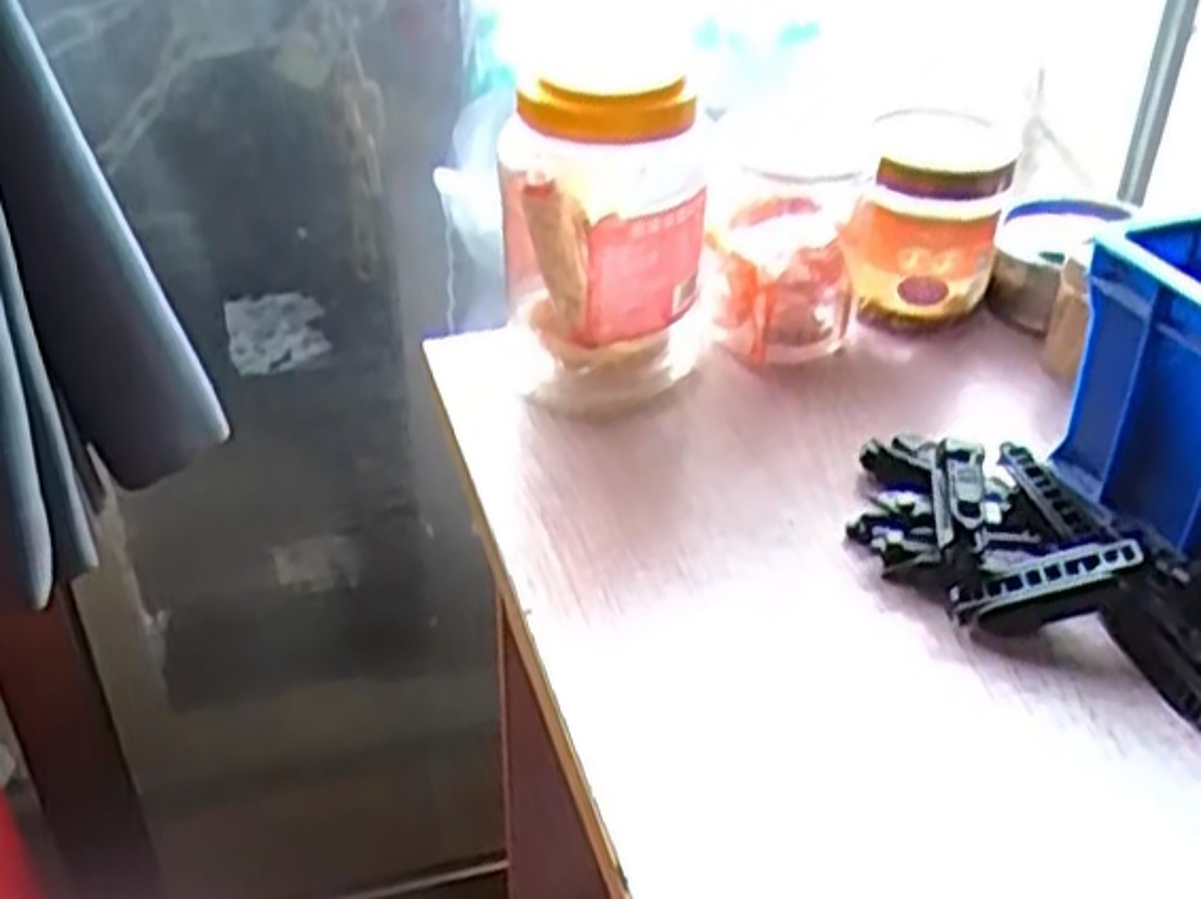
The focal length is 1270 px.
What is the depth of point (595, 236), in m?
0.57
